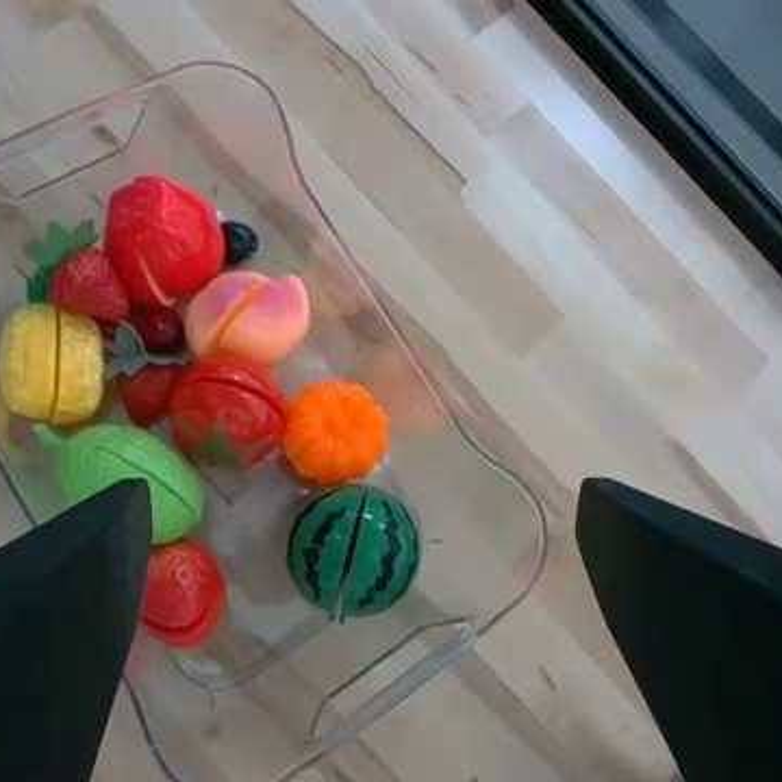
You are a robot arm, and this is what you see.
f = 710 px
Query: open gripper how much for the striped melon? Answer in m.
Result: Around 0.060m.
